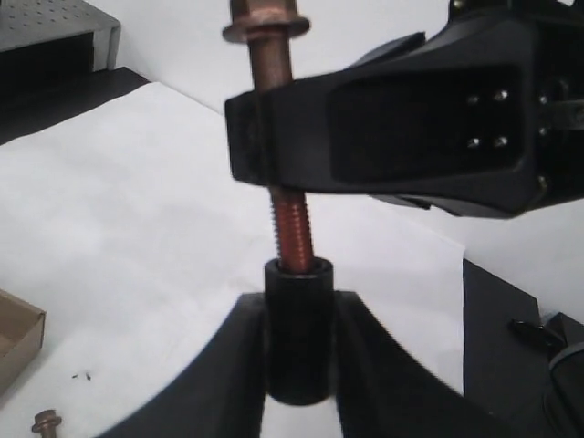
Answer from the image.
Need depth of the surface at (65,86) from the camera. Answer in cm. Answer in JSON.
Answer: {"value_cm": 64.9}
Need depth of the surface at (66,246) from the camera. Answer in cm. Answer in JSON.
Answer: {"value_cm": 44.7}
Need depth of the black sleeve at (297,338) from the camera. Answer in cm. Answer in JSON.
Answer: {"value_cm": 10.3}
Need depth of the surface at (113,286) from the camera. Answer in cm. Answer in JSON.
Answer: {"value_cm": 43.2}
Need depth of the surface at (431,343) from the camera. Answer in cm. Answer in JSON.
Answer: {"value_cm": 51.5}
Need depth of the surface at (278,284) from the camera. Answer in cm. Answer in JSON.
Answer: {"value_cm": 10.4}
